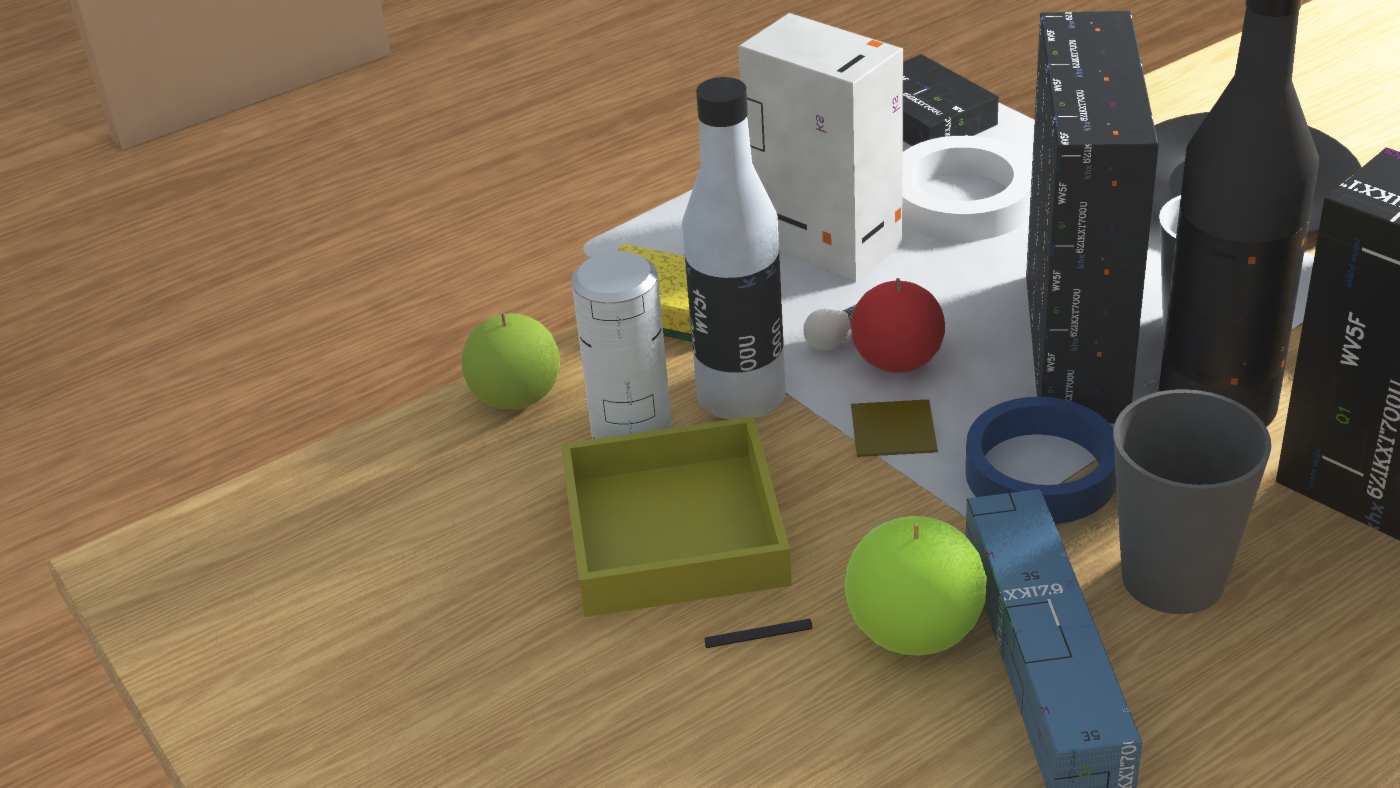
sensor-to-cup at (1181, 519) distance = 1.009 metres
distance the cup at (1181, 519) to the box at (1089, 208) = 0.201 metres
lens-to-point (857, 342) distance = 1.238 metres
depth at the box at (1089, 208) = 1.098 metres
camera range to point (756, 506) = 1.156 metres
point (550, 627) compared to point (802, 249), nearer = point (550, 627)
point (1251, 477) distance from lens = 0.995 metres
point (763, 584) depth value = 1.100 metres
